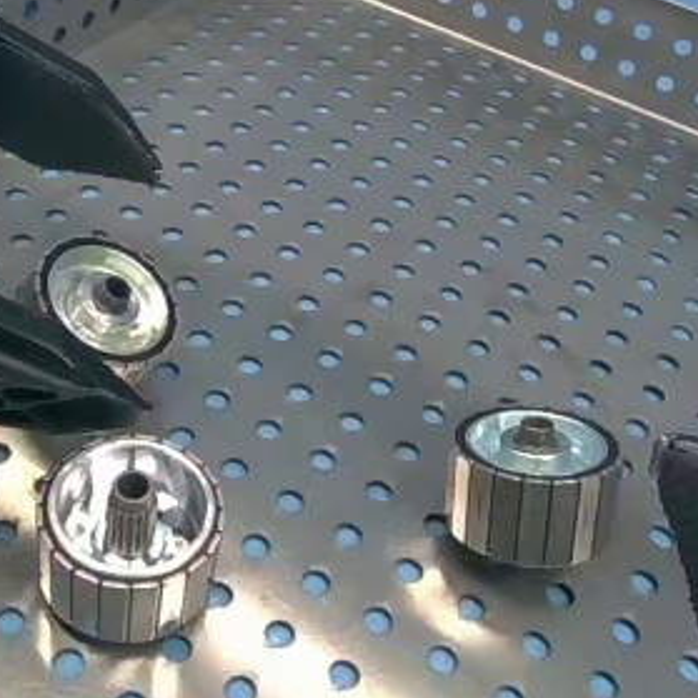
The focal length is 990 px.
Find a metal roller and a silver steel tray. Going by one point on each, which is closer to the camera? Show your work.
Metal roller: at (536, 471), depth ≈ 21.9 cm
Silver steel tray: at (476, 173), depth ≈ 34.5 cm
Compare the depths: 21.9 < 34.5
Closer to the camera: metal roller
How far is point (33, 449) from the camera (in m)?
0.233
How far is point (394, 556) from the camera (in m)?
0.229
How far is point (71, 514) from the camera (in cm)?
19.9
